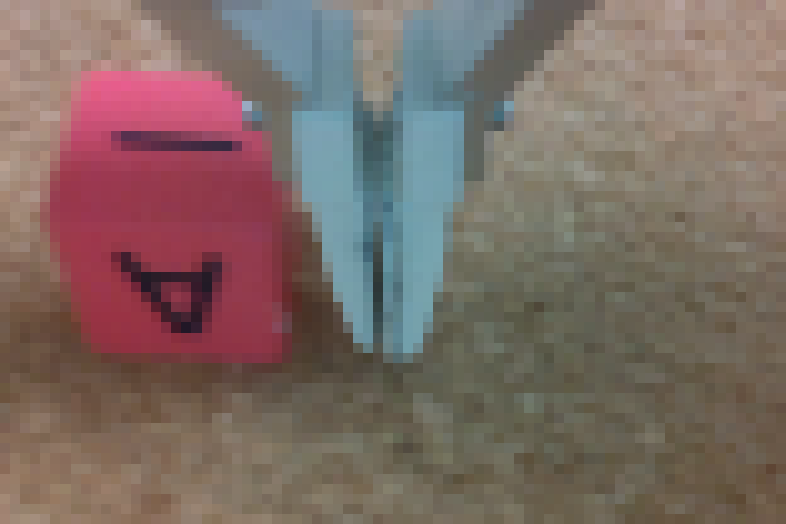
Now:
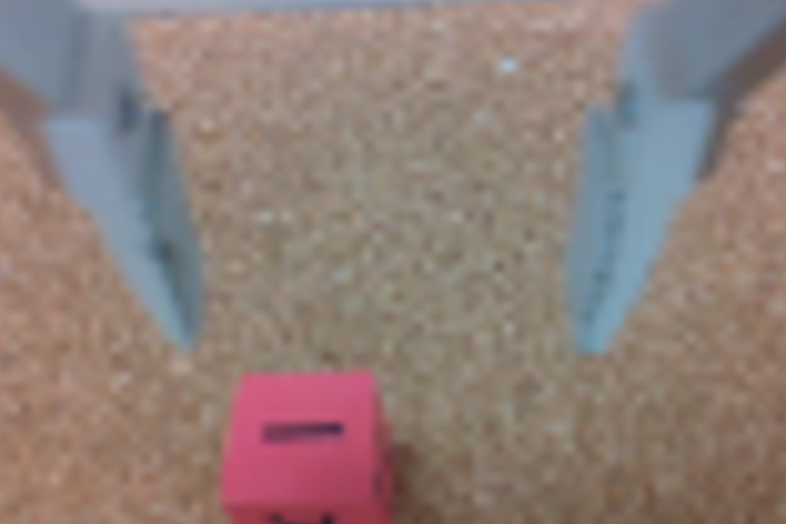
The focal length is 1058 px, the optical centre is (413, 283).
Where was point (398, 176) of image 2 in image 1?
out of view
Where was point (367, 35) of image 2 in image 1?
out of view
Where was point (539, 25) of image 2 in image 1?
out of view
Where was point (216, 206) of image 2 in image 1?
out of view
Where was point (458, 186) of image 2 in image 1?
out of view
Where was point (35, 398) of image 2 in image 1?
out of view
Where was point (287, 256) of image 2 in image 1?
out of view
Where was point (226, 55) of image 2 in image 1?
out of view
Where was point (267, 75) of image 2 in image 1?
out of view
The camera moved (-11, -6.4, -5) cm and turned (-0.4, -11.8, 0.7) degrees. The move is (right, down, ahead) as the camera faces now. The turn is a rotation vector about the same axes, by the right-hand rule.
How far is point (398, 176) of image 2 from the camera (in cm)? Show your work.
In image 1: out of view, so can't triangulate
Depth by eye ~ 34.2 cm
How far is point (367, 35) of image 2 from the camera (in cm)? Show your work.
In image 1: out of view, so can't triangulate
Depth by eye ~ 38.3 cm
